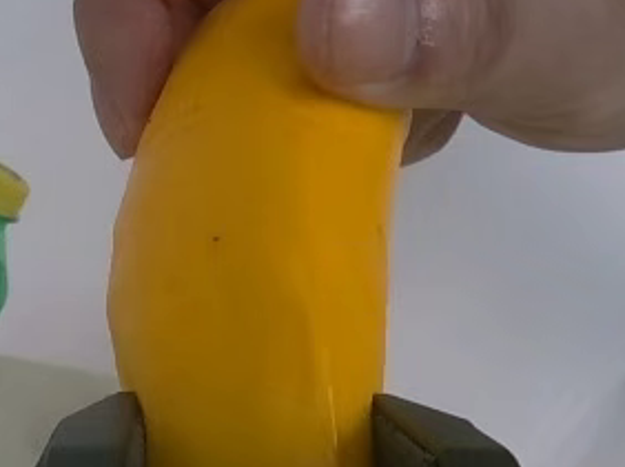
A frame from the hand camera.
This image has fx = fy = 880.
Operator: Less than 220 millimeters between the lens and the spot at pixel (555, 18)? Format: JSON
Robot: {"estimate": true}
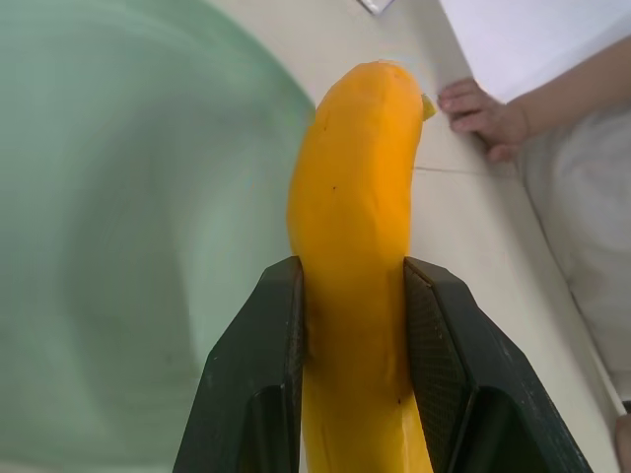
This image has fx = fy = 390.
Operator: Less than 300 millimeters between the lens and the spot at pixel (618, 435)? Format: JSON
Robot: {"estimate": false}
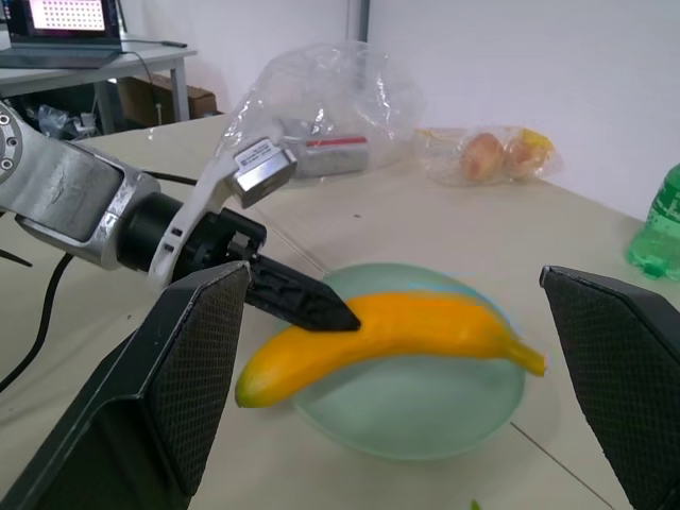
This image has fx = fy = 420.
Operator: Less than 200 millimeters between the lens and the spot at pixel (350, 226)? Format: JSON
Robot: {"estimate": false}
